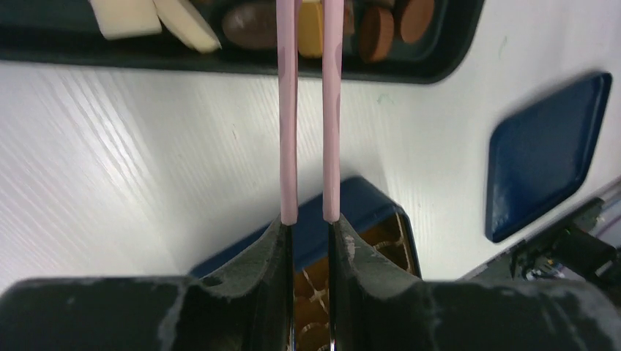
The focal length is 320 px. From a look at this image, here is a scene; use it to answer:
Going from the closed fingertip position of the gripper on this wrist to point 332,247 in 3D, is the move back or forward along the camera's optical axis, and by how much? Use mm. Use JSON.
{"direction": "back", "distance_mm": 50}

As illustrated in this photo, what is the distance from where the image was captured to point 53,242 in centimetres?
20.1

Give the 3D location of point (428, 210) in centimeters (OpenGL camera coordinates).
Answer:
(12.6, -3.8, -35.0)

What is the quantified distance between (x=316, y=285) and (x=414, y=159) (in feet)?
0.491

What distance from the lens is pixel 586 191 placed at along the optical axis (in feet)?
1.642

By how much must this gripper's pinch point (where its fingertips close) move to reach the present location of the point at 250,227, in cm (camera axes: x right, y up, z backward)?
(-5.1, -2.3, -11.1)

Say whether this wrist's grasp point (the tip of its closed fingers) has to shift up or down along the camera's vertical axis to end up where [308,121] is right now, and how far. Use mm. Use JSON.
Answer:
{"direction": "up", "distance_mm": 61}

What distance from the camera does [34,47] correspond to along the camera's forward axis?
0.483 feet

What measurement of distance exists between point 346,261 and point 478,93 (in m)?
0.285

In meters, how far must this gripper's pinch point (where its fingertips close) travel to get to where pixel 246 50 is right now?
0.110

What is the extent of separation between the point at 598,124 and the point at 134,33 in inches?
20.70

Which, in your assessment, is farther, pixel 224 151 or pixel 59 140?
pixel 224 151

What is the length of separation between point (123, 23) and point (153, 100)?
4.7 cm

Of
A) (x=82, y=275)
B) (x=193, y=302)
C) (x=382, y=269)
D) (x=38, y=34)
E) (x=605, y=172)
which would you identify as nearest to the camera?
(x=193, y=302)

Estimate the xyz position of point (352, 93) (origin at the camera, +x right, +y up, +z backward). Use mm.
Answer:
(29, 65, -247)

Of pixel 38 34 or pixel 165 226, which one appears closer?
pixel 38 34

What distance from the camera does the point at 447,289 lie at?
0.107 ft

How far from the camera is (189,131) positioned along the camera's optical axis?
0.208m

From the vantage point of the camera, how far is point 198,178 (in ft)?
0.735

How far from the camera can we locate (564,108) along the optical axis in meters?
0.372

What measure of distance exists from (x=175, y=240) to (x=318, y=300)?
0.429 feet

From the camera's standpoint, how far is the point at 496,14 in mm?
273

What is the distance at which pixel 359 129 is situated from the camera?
0.264m

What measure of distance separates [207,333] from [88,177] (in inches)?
8.06

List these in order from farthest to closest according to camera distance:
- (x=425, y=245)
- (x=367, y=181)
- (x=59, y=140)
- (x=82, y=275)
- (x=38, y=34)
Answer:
(x=425, y=245)
(x=367, y=181)
(x=82, y=275)
(x=59, y=140)
(x=38, y=34)

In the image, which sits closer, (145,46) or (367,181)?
(145,46)

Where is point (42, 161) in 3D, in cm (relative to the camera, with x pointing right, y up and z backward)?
(-15.7, 0.9, -18.0)
